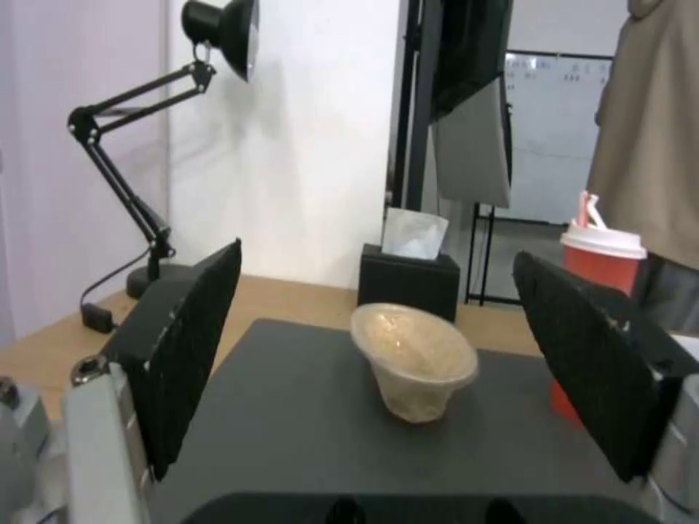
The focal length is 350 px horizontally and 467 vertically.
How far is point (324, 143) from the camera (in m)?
0.822
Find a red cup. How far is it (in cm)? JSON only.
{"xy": [605, 257], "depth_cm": 40.0}
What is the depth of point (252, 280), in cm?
83.6
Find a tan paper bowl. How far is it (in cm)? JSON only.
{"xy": [421, 357], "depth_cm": 48.2}
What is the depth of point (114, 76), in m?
0.813
